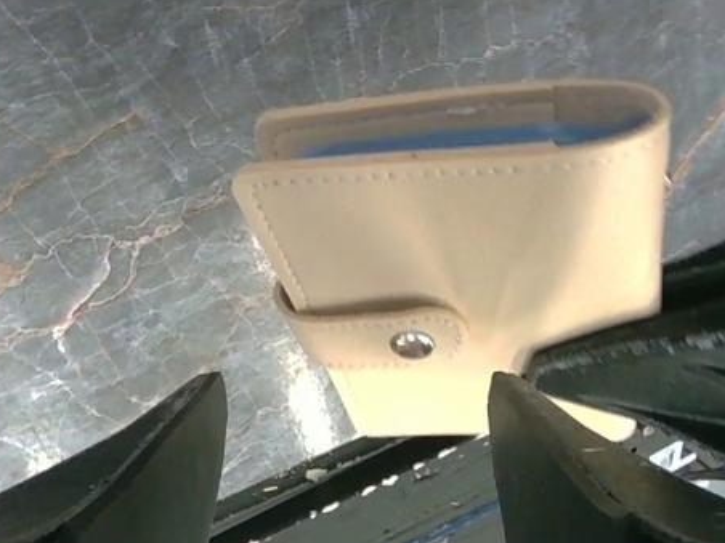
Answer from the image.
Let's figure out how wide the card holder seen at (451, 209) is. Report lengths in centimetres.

7.5 cm

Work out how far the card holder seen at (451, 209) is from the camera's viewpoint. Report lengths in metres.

0.126 m

